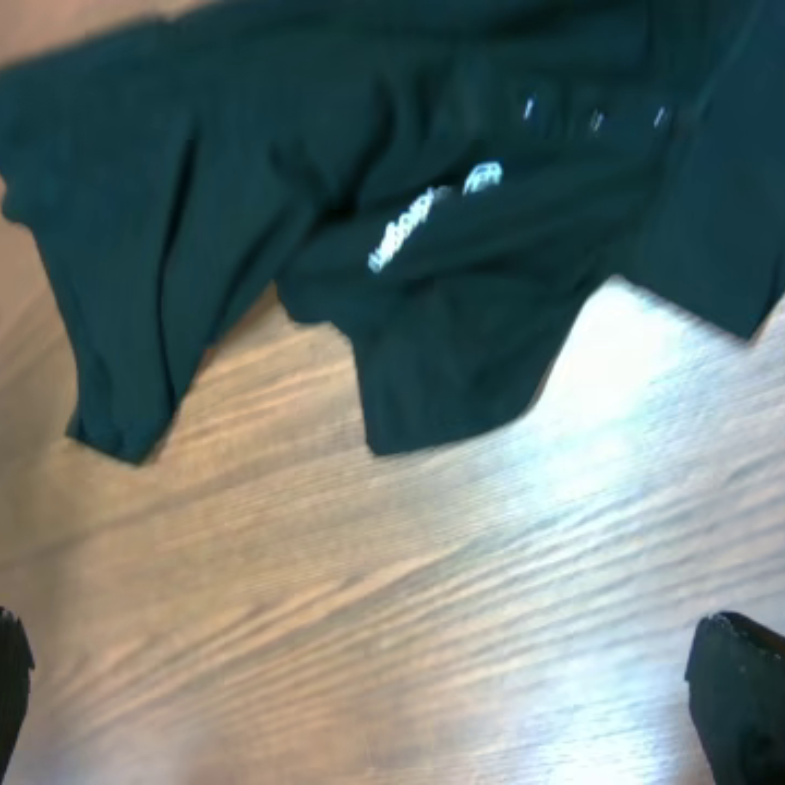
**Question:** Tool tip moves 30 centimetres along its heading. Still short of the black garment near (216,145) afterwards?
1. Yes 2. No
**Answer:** 1

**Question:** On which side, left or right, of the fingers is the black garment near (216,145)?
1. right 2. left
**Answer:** 2

